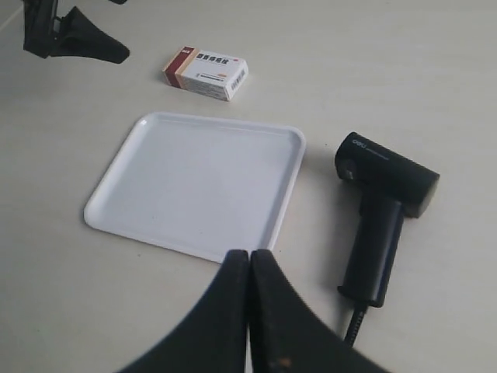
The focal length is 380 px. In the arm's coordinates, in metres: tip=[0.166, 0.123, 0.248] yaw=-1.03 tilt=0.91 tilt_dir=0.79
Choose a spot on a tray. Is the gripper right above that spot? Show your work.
Tray: pixel (195, 183)
Where the gripper would land: (332, 352)
Gap right in the picture ~ -0.155 m
Gap up in the picture ~ 0.199 m
Picture right, in the arm's axes = (cos(yaw), sin(yaw)) = (cos(-1.03), sin(-1.03)) = (0.515, -0.857)
Picture up, in the arm's axes = (-sin(yaw), cos(yaw)) = (0.857, 0.515)
Move = gap right * picture right + gap up * picture up = -0.155 * (0.515, -0.857) + 0.199 * (0.857, 0.515) = (0.091, 0.235) m
Goal = tip + move = (0.166, 0.123) + (0.091, 0.235) = (0.257, 0.358) m
Length of the move = sqrt(0.091**2 + 0.235**2) = 0.252 m
Lined up (within 0.02 m)? 0.252 >= 0.02, so no
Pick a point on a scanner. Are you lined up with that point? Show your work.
Scanner: pixel (384, 210)
Where the gripper would land: (332, 352)
Gap right in the picture ~ 0.063 m
Gap up in the picture ~ 0.118 m
Picture right, in the arm's axes = (cos(yaw), sin(yaw)) = (cos(-1.03), sin(-1.03)) = (0.515, -0.857)
Picture up, in the arm's axes = (-sin(yaw), cos(yaw)) = (0.857, 0.515)
Move = gap right * picture right + gap up * picture up = 0.063 * (0.515, -0.857) + 0.118 * (0.857, 0.515) = (0.134, 0.007) m
Goal = tip + move = (0.166, 0.123) + (0.134, 0.007) = (0.300, 0.130) m
Length of the move = sqrt(0.134**2 + 0.007**2) = 0.134 m
Lined up (within 0.02 m)? 0.134 >= 0.02, so no
